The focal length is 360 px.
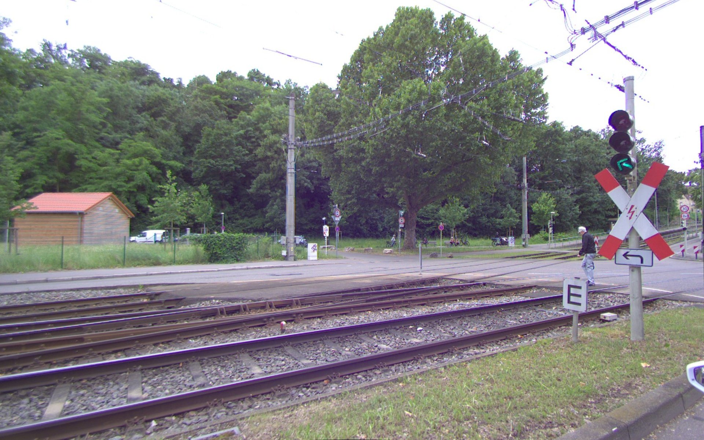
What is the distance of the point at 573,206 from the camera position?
5657 centimetres

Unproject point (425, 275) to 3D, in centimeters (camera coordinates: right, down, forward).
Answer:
(272, 195, 1389)

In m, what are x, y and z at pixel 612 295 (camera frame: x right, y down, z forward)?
(6.75, 1.84, 9.44)

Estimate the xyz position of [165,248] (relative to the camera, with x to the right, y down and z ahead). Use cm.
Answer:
(-1286, 165, 2457)

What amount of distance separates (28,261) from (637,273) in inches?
1063

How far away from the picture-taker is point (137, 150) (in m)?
49.2

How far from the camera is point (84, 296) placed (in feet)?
31.1

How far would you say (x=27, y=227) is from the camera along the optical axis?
95.7 feet

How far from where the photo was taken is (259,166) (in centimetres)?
5305

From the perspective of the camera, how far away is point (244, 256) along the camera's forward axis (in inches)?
896

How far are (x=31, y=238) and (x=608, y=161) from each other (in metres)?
83.5

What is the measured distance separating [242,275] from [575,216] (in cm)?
6234

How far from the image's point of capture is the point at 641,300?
8.69 meters

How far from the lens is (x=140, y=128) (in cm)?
5717

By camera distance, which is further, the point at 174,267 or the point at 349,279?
the point at 174,267

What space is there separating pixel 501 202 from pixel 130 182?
53.9 metres

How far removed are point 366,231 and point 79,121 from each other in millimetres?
42095

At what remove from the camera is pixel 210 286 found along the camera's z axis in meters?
10.3

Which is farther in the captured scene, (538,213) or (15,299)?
(538,213)

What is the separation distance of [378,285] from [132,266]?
1400 centimetres

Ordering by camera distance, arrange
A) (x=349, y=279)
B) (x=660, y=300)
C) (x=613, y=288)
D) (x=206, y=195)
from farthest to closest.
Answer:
1. (x=206, y=195)
2. (x=349, y=279)
3. (x=613, y=288)
4. (x=660, y=300)

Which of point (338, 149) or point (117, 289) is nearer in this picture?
point (117, 289)

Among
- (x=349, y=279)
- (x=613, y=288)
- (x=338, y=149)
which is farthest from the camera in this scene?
(x=338, y=149)
